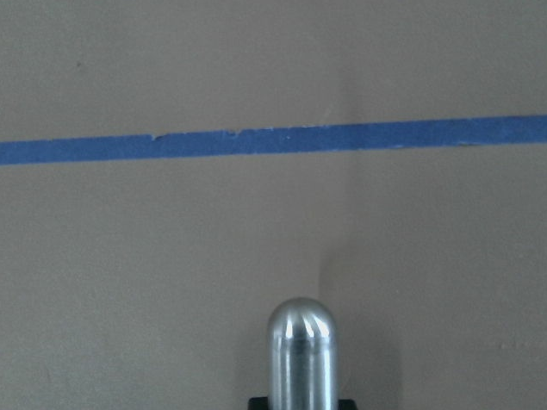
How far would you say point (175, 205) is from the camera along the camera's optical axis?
167mm

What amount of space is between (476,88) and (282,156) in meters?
0.075

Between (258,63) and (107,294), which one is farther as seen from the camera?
(107,294)

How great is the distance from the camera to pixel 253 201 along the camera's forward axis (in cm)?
16.3

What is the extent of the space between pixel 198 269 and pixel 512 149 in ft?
0.428

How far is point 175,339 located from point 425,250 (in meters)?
0.112

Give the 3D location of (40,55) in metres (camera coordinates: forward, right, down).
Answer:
(0.166, -0.097, -0.062)

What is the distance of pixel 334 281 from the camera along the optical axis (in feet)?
0.533

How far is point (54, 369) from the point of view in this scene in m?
0.186

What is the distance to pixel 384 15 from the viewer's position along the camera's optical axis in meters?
0.147

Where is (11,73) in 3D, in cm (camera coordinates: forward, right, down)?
(16.9, -11.1, -5.6)

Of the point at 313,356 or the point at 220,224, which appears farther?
the point at 220,224

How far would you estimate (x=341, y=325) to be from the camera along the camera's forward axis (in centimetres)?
16.5

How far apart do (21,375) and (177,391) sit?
77 mm

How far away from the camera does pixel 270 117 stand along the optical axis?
157 mm

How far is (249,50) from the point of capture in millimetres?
155

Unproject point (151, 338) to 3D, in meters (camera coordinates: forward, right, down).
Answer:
(0.177, -0.054, 0.059)

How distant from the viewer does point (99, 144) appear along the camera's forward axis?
0.552 ft

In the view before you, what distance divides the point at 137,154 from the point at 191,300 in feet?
0.215

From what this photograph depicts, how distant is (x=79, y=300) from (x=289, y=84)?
131mm

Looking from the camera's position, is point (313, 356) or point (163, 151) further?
point (163, 151)
